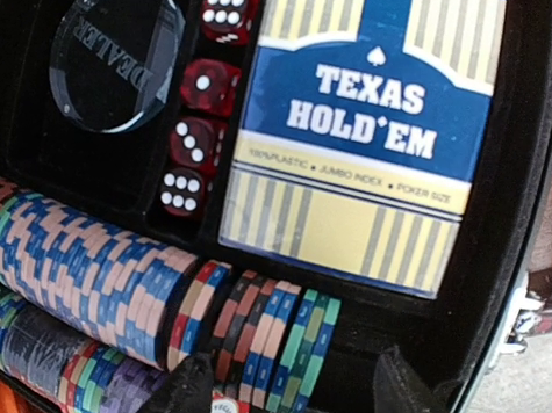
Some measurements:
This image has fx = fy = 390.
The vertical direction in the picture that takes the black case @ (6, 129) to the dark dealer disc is up.
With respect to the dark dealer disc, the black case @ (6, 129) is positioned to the left in the frame.
